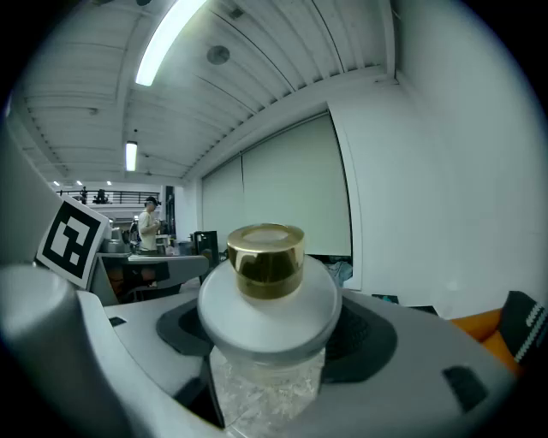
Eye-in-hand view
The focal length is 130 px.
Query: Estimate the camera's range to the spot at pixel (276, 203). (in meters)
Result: Roughly 2.0 m.
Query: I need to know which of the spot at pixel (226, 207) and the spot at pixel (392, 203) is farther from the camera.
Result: The spot at pixel (226, 207) sits farther back.
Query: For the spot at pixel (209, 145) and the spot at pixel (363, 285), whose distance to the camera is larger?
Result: The spot at pixel (209, 145), I'd say.
